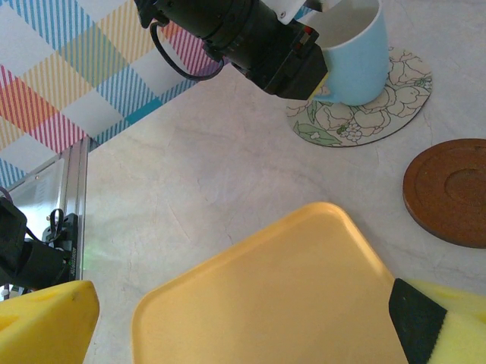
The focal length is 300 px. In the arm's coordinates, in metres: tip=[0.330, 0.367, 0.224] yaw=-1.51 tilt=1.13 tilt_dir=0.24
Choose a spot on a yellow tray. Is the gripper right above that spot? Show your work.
Yellow tray: pixel (298, 293)
Where the gripper would land: (334, 360)
Error right in the picture ≈ -0.024 m
Error up in the picture ≈ 0.058 m
Picture right, in the arm's axes = (cos(yaw), sin(yaw)) = (cos(-1.51), sin(-1.51)) = (0.061, -0.998)
Picture up, in the arm's axes = (-sin(yaw), cos(yaw)) = (0.998, 0.061)
Move = error right × picture right + error up × picture up = -0.024 × (0.061, -0.998) + 0.058 × (0.998, 0.061) = (0.056, 0.027) m
New position = tip + move = (0.330, 0.367) + (0.056, 0.027) = (0.386, 0.394) m
Length of the move = √(0.056² + 0.027²) = 0.062 m
Lined up (within 0.02 m)? 0.062 ≥ 0.02, so no
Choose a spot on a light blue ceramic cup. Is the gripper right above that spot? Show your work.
Light blue ceramic cup: pixel (353, 39)
Where the gripper would land: (334, 360)
Error right in the picture ≈ 0.082 m
Error up in the picture ≈ 0.251 m
Picture right, in the arm's axes = (cos(yaw), sin(yaw)) = (cos(-1.51), sin(-1.51)) = (0.061, -0.998)
Picture up, in the arm's axes = (-sin(yaw), cos(yaw)) = (0.998, 0.061)
Move = error right × picture right + error up × picture up = 0.082 × (0.061, -0.998) + 0.251 × (0.998, 0.061) = (0.256, -0.067) m
New position = tip + move = (0.330, 0.367) + (0.256, -0.067) = (0.586, 0.300) m
Length of the move = √(0.256² + (-0.067)²) = 0.265 m
Lined up (within 0.02 m)? 0.265 ≥ 0.02, so no
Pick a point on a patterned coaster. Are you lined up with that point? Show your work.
Patterned coaster: pixel (326, 124)
Where the gripper would land: (334, 360)
Error right in the picture ≈ 0.041 m (as if seen from straight overhead; perspective puts the point's pixel left of the landing spot)
Error up in the picture ≈ 0.262 m
Picture right, in the arm's axes = (cos(yaw), sin(yaw)) = (cos(-1.51), sin(-1.51)) = (0.061, -0.998)
Picture up, in the arm's axes = (-sin(yaw), cos(yaw)) = (0.998, 0.061)
Move = error right × picture right + error up × picture up = 0.041 × (0.061, -0.998) + 0.262 × (0.998, 0.061) = (0.264, -0.025) m
New position = tip + move = (0.330, 0.367) + (0.264, -0.025) = (0.594, 0.342) m
Length of the move = √(0.264² + (-0.025)²) = 0.265 m
Lined up (within 0.02 m)? 0.265 ≥ 0.02, so no
